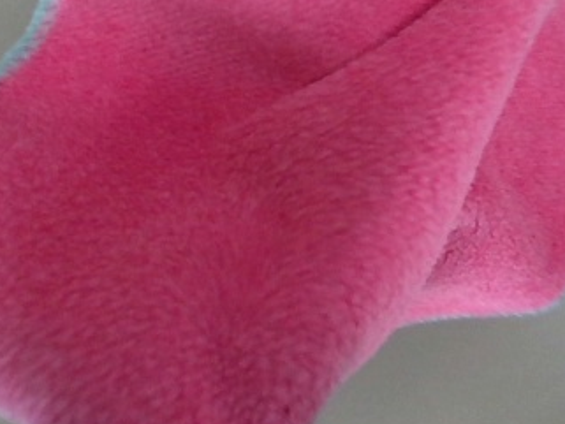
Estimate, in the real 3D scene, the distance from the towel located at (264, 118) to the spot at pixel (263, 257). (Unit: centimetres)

About 3.1cm

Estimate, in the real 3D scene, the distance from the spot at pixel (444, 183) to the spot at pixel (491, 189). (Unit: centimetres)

About 5.3cm

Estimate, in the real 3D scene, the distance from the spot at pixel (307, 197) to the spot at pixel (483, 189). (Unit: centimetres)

About 7.1cm

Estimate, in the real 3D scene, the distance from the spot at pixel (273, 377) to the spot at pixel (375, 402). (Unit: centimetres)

About 30.5cm

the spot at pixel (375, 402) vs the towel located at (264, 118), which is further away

The spot at pixel (375, 402)

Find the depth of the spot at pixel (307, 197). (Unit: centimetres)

About 12.8cm

